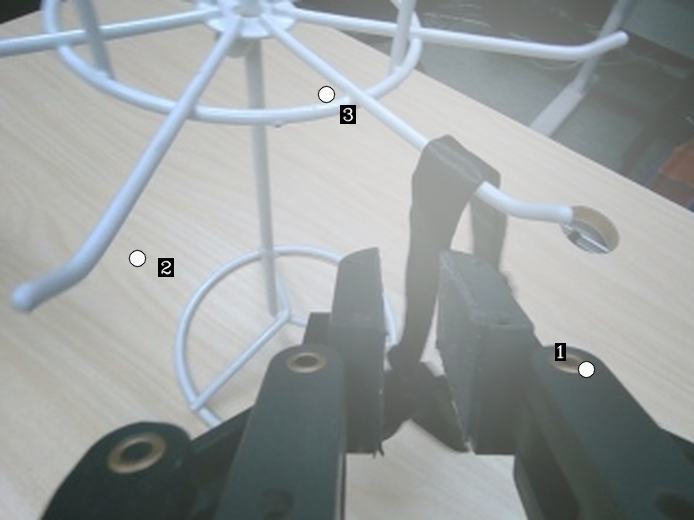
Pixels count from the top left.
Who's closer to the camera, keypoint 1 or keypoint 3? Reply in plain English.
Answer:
Comparing how far keypoint 1 and keypoint 3 are from the camera, the nearer is keypoint 1.
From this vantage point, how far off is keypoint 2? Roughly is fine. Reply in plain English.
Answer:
The range from the camera to keypoint 2 is 32 centimetres.
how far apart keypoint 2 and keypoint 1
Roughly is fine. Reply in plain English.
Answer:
Keypoint 1 lies at a distance from keypoint 2 of about 31 centimetres.
